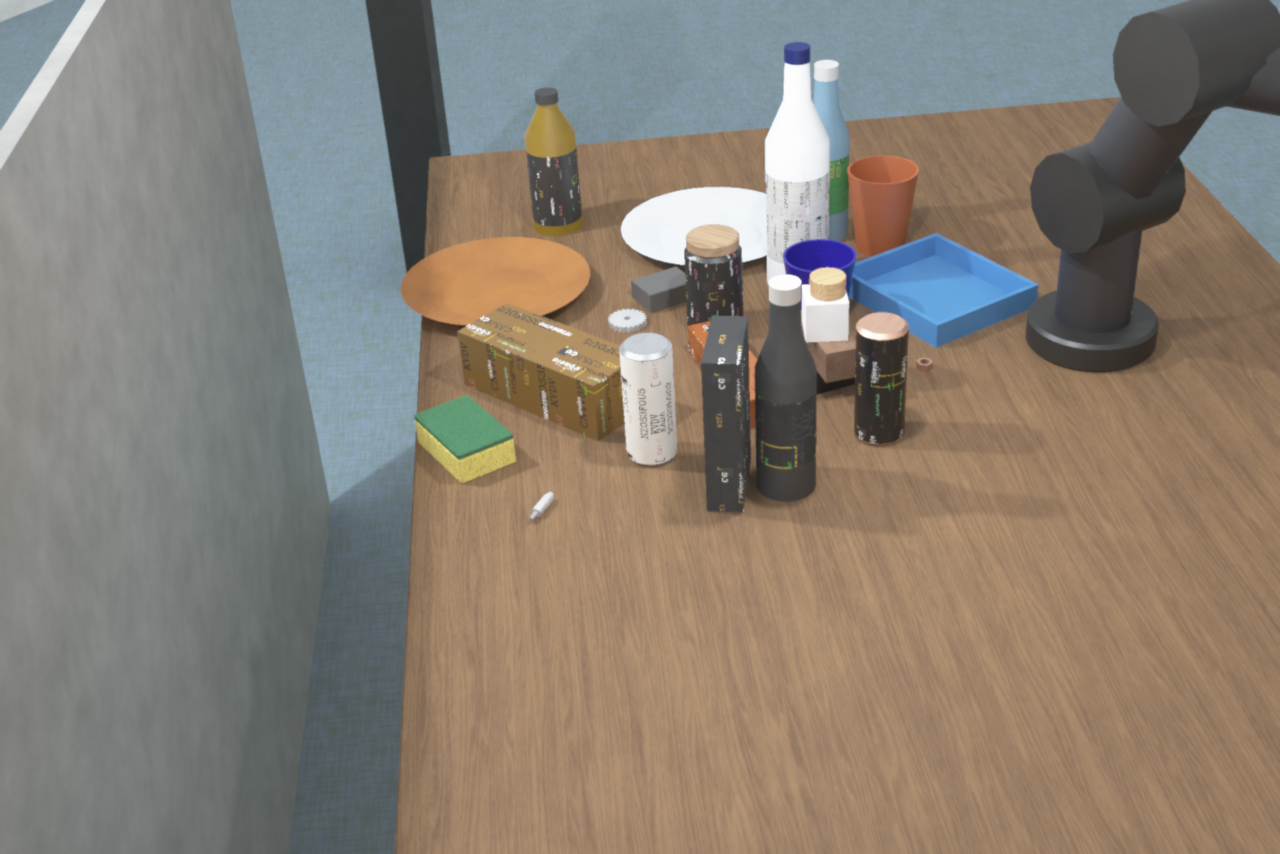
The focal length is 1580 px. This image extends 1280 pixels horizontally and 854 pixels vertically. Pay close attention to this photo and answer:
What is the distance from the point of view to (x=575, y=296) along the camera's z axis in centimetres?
192.3

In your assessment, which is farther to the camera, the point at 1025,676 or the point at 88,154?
the point at 88,154

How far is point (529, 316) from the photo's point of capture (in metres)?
1.785

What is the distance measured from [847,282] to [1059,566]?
0.495m

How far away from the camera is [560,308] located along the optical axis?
1.945 m

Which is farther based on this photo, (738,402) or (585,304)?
(585,304)

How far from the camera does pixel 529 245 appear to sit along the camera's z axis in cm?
205.7

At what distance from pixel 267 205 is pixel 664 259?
703mm

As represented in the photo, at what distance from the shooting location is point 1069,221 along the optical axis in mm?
1685

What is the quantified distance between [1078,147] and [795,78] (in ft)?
1.103

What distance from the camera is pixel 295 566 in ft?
7.566

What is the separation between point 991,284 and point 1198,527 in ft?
1.680

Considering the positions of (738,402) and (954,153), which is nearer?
(738,402)

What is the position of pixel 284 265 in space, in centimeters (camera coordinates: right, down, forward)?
(-78.7, -35.8, 349.8)

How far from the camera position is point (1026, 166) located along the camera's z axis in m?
2.221

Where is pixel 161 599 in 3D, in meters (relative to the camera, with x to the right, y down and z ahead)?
(-0.470, 0.169, 1.551)

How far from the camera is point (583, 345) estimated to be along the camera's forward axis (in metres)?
1.723

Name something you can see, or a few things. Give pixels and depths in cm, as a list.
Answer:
- block [824, 318]: 170.0 cm
- bottle [796, 165]: 184.9 cm
